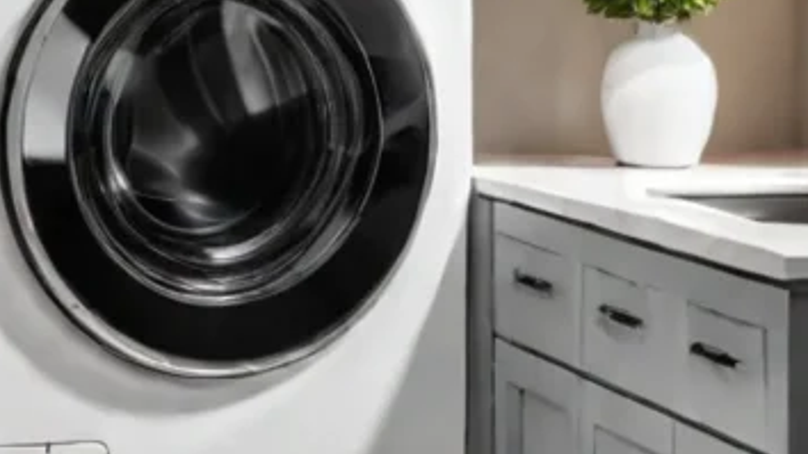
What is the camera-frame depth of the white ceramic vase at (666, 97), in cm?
434.8
